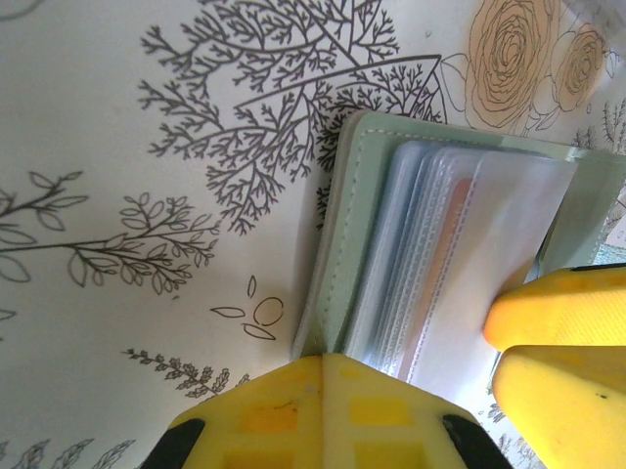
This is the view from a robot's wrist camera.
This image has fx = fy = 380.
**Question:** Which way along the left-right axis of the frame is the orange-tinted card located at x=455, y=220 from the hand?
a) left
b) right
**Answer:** b) right

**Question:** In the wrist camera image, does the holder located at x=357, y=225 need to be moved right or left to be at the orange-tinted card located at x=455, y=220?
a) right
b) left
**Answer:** a) right

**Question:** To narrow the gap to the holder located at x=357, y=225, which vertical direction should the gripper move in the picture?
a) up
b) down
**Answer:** a) up

